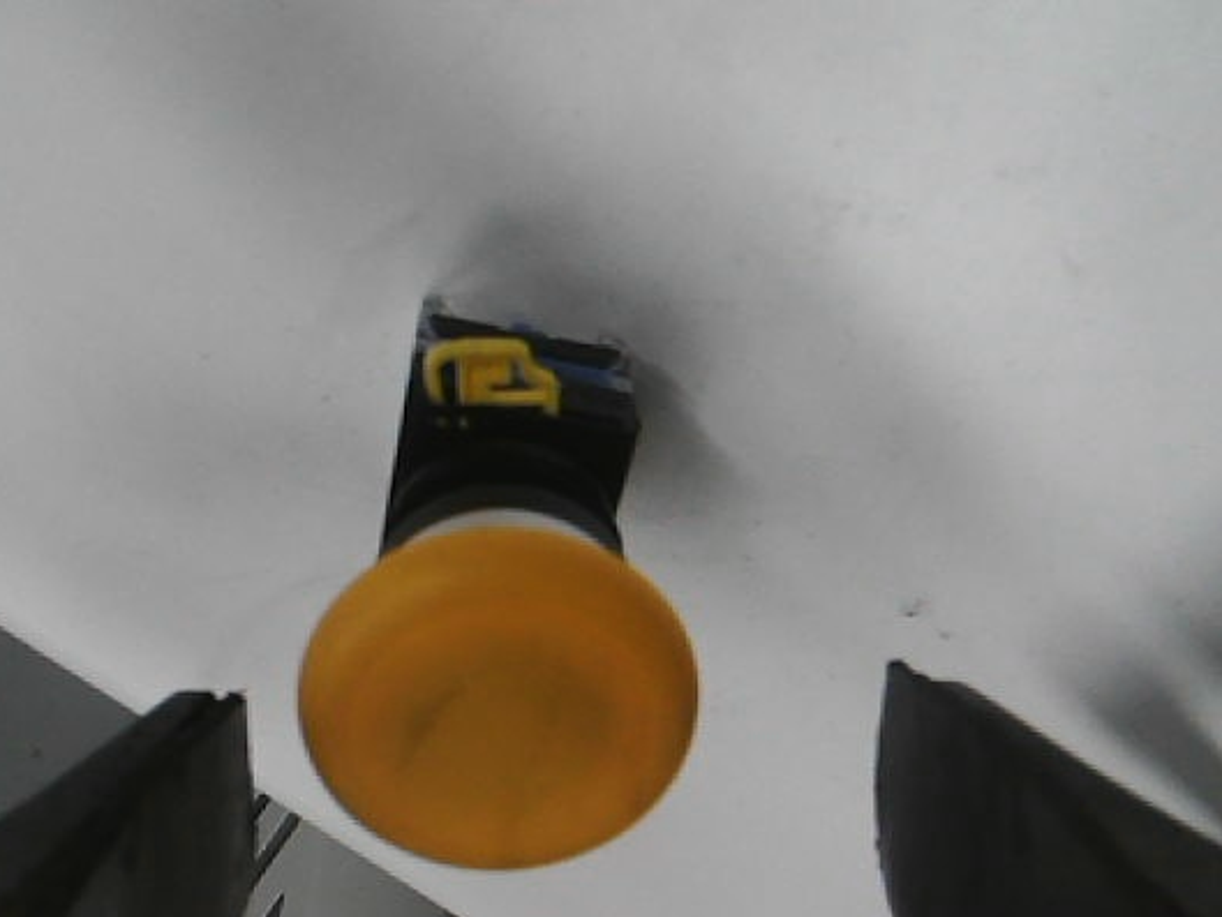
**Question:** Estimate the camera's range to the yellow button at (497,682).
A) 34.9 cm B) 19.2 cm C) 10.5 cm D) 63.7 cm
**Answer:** C

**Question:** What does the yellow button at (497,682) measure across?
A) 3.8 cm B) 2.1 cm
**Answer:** A

